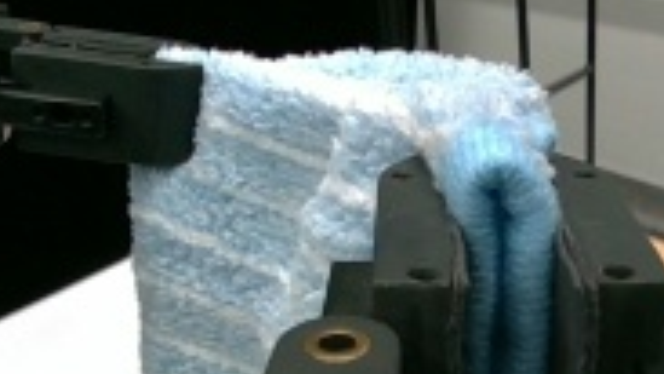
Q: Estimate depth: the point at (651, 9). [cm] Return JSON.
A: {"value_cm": 146.6}
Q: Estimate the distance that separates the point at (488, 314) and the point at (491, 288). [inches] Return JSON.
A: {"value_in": 0.1}
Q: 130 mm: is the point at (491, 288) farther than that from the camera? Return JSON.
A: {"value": false}
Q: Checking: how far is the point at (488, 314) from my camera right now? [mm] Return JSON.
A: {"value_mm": 88}
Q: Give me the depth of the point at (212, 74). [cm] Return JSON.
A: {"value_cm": 18.1}
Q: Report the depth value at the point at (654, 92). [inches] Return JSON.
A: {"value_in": 60.5}
